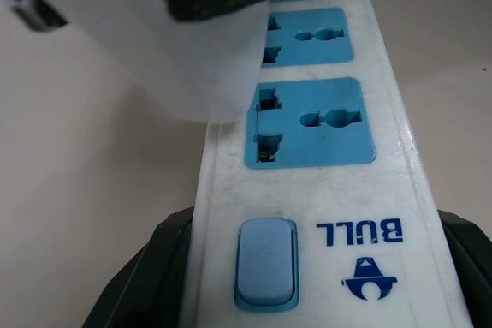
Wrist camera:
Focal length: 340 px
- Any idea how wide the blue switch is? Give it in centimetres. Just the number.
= 1.2
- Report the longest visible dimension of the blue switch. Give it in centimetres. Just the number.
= 1.9
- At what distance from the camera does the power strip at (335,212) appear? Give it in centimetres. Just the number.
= 7.4
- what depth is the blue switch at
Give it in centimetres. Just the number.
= 6.7
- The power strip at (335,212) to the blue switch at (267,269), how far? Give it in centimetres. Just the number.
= 2.0
